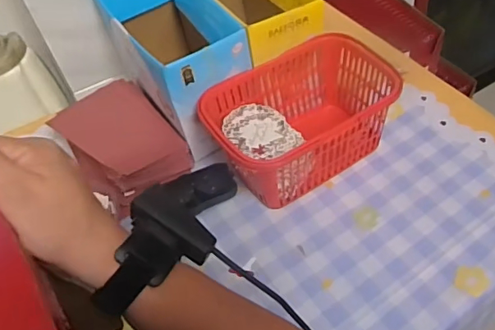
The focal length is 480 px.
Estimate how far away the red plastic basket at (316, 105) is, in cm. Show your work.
Opposite edges: (229, 164), (392, 65)
Real span ~ 24.0 cm
Span in the image = sqrt((392 - 229)**2 + (164 - 65)**2) = 191 px
Distance from the camera = focal length * real span / span in the image = 480 * 24.0 / 191 = 60.3 cm
